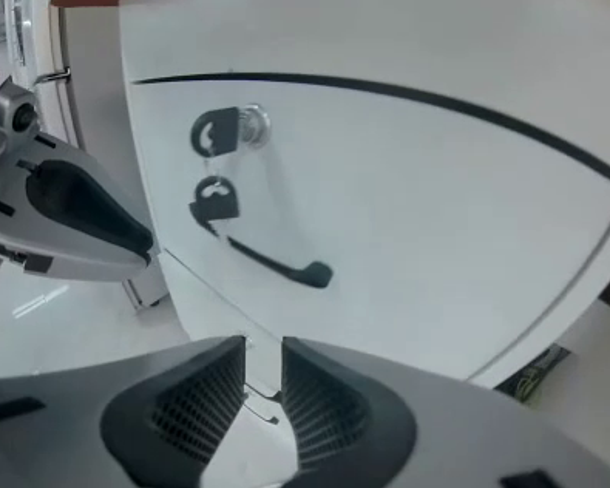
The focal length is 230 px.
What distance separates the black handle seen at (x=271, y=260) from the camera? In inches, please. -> Estimated at 5.5 in.
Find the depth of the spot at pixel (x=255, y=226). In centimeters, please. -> That's 13.9 cm.
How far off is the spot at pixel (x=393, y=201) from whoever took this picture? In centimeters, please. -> Looks like 9.0 cm.
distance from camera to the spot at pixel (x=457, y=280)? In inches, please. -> I'd estimate 3.5 in.
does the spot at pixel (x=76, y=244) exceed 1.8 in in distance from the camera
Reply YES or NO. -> YES.
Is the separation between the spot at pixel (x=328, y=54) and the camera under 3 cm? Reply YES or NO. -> NO.
